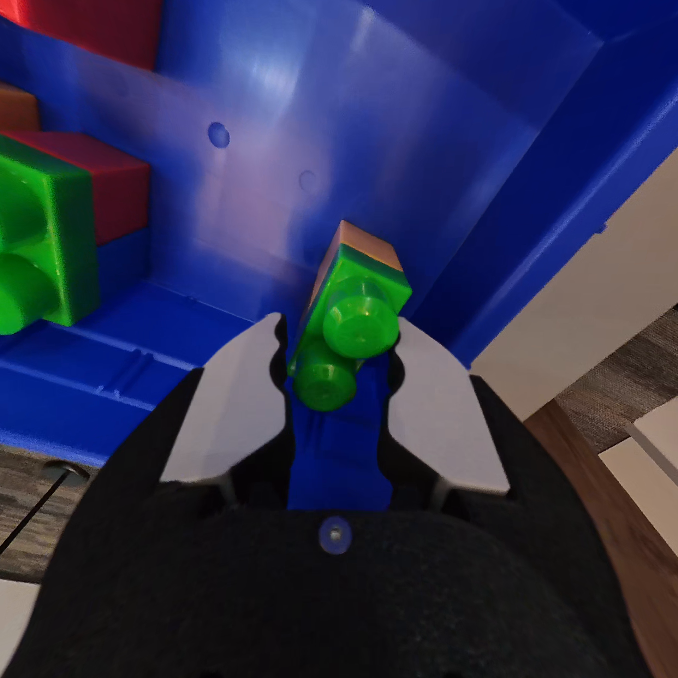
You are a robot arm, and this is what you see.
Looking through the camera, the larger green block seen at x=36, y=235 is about 98 millimeters away.
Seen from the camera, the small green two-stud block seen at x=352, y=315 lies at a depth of 95 millimeters.
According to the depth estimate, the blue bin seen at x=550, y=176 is 113 millimeters from the camera.
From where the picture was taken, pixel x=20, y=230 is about 91 millimeters away.
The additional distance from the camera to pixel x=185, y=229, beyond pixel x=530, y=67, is 42 millimeters.
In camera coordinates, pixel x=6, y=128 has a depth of 117 millimeters.
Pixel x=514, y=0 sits 103 millimeters from the camera.
